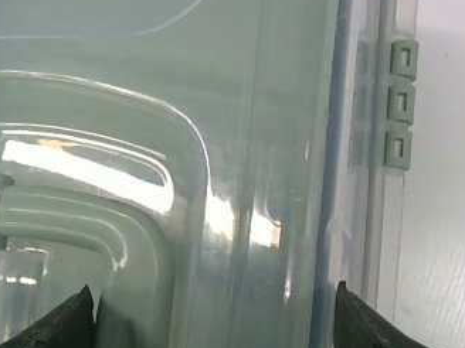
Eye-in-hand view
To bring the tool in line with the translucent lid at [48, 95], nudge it left.
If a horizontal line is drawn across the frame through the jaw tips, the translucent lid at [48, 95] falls above it.
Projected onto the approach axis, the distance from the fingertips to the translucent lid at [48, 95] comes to 0.058 metres.
